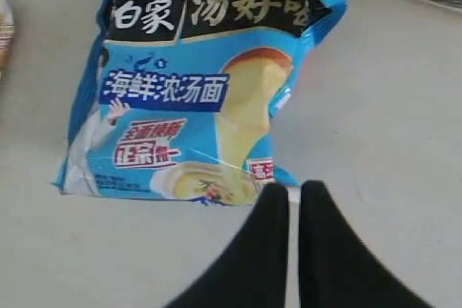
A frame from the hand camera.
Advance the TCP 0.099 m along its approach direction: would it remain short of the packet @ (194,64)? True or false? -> true
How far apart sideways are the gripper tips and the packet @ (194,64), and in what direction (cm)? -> It's 5.4 cm to the left.
